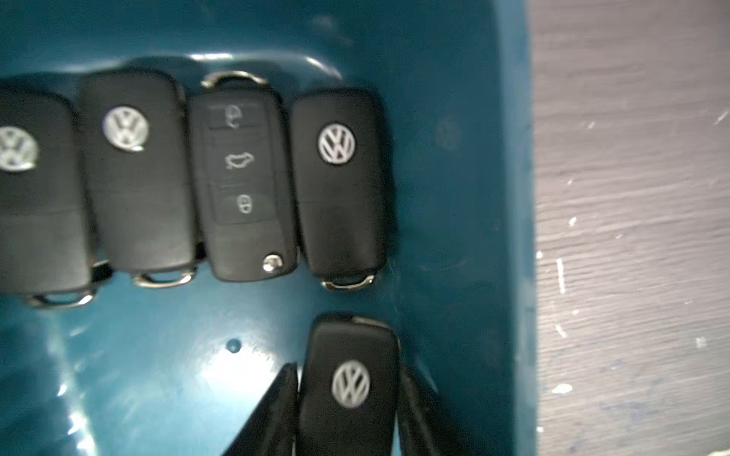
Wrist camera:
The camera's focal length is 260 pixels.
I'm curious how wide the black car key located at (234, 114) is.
2.8 cm
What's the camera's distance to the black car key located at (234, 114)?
7.5 cm
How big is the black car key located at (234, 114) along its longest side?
6.8 cm
